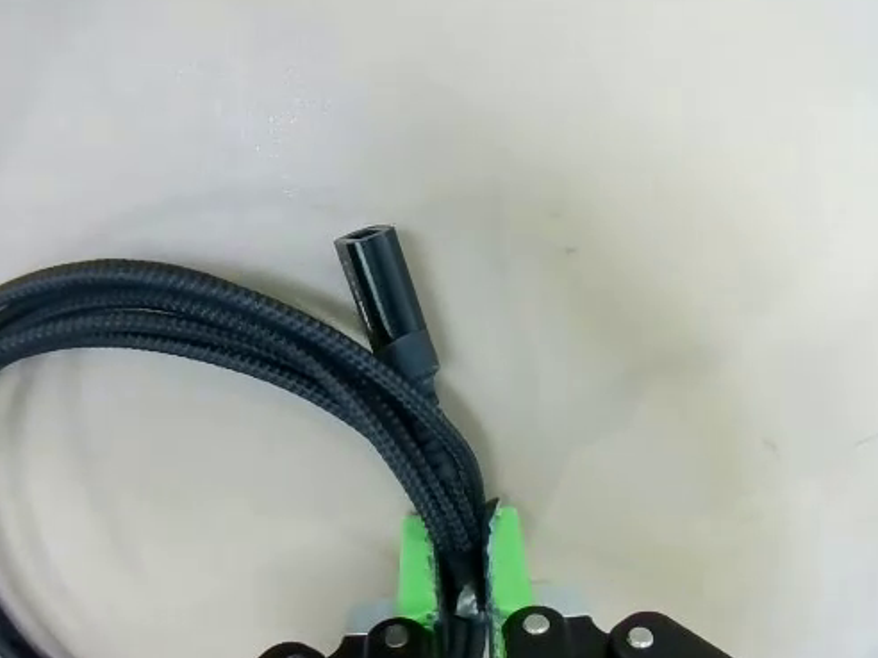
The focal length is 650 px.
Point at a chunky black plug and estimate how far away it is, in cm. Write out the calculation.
Pixel: (382, 289)
Opposite edges: (362, 228), (413, 384)
Span in pixels = sqrt((413 - 362)**2 + (384 - 228)**2) = 164 px
Actual span ~ 3.4 cm
Depth = focal length * actual span / span in pixels = 650 * 3.4 / 164 = 13.5 cm
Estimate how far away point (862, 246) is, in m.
0.125
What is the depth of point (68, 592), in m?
0.173
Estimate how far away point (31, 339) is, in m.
0.136
